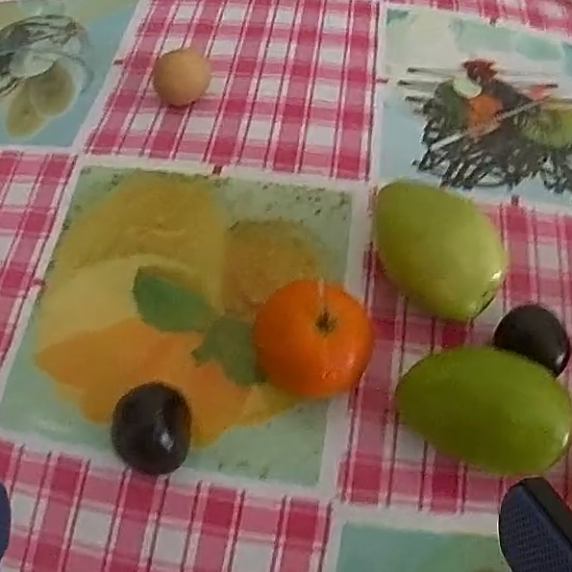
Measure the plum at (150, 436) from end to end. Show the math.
Real span ≈ 2.9 cm
Opposite edges: (150, 383), (150, 476)
Span in pixels = 476 - 383 = 93 px
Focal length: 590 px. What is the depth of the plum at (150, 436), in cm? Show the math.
Depth = focal length × real span / span in pixels = 590 × 2.9 / 93 = 18.4 cm
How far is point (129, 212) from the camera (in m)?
0.23
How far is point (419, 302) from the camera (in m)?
0.19
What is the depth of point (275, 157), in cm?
24.0
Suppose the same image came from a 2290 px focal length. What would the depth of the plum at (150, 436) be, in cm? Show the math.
Depth = focal length × real span / span in pixels = 2290 × 2.9 / 93 = 71.4 cm
